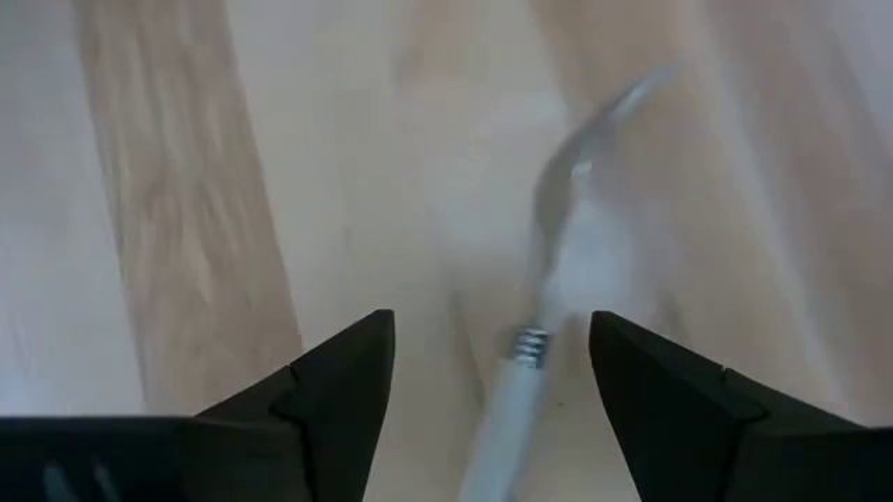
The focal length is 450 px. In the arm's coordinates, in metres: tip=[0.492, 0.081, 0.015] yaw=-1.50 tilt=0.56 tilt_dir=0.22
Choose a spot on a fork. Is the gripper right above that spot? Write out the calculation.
Fork: pixel (550, 292)
Where the gripper would land: (496, 331)
Error right in the image ≈ 0.015 m
Error up in the image ≈ 0.011 m
Image right, in the arm's axes = (cos(yaw), sin(yaw)) = (cos(-1.50), sin(-1.50)) = (0.071, -0.997)
Image up, in the arm's axes = (-sin(yaw), cos(yaw)) = (0.997, 0.071)
Move = error right · image right + error up · image up = 0.015 · (0.071, -0.997) + 0.011 · (0.997, 0.071) = (0.012, -0.014) m
Target = tip + move = (0.492, 0.081) + (0.012, -0.014) = (0.504, 0.067) m
Distance to move = √(0.012² + (-0.014)²) = 0.018 m
Lined up (within 0.02 m)? 0.018 < 0.02, so yes
